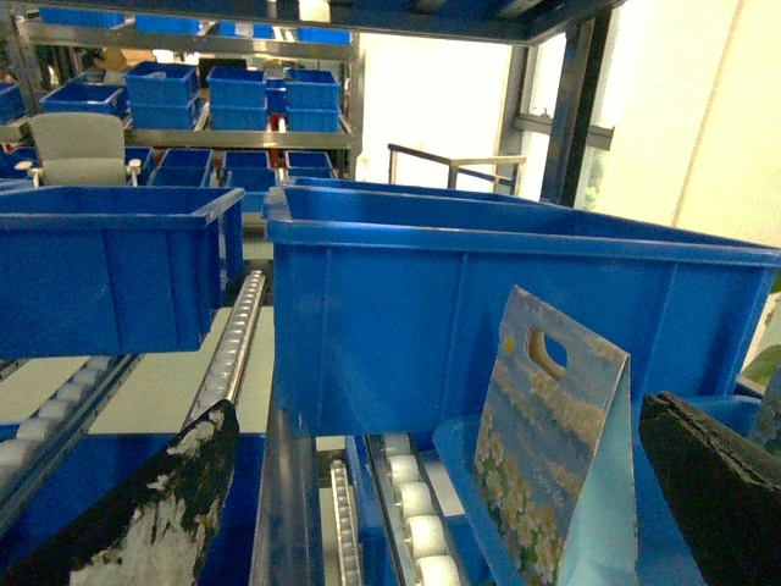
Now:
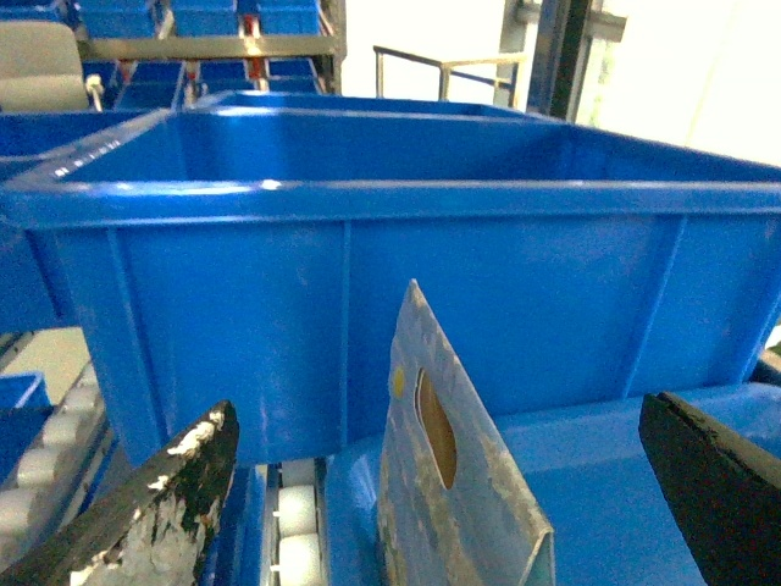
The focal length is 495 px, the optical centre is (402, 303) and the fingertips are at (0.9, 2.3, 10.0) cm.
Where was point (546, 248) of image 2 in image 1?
[584, 279]
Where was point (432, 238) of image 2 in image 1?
[514, 268]
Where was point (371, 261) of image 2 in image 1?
[475, 281]
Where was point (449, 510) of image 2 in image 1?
[562, 389]
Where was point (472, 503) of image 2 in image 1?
[581, 371]
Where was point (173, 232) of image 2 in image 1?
[361, 253]
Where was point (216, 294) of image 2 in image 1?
[378, 296]
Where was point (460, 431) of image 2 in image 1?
[569, 342]
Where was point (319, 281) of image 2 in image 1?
[442, 291]
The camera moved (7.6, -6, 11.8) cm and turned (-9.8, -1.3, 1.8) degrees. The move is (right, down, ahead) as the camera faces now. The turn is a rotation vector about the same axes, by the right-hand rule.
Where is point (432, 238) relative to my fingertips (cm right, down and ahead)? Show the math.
Same point in image 1: (514, 268)
Lens distortion: small
Corrected for the turn = (514, 268) rotated by (9.8, 1.3, -1.8) degrees = (527, 177)
Parallax in x = 527 - 432 = 95 px
Pixels from centre = 527 - 402 = 125 px
Depth = (focal length · move right - pixels from centre · move ahead) / parallax = (495 · 7.6 - 125 · 11.8) / 95 = (3762 - 1475) / 95 = 2287 / 95 = 24.1 cm
Right of the camera = (x - centre x) · depth / focal length = (432 - 402) · 24.1 / 495 = 1.5 cm
Down from the camera = (y - centre y) · depth / focal length = (238 - 303) · 24.1 / 495 = -3.2 cm
Offset = (right, down, depth) - fingertips = (1.5, -3.2, 24.1) - (0.9, 2.3, 10.0) = (0.6, -5.5, 14.1) cm
Between the fingers? no
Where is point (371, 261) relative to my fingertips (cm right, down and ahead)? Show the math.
Same point in image 1: (475, 281)
Lens distortion: small
Corrected for the turn = (475, 281) rotated by (9.8, 1.3, -1.8) degrees = (486, 192)
Parallax in x = 486 - 371 = 115 px
Pixels from centre = 486 - 402 = 84 px
Depth = (focal length · move right - pixels from centre · move ahead) / parallax = (495 · 7.6 - 84 · 11.8) / 115 = (3762 - 991.2) / 115 = 2770.8 / 115 = 24.1 cm
Right of the camera = (x - centre x) · depth / focal length = (371 - 402) · 24.1 / 495 = -1.5 cm
Down from the camera = (y - centre y) · depth / focal length = (261 - 303) · 24.1 / 495 = -2.0 cm
Offset = (right, down, depth) - fingertips = (-1.5, -2.0, 24.1) - (0.9, 2.3, 10.0) = (-2.4, -4.3, 14.1) cm
Between the fingers? no
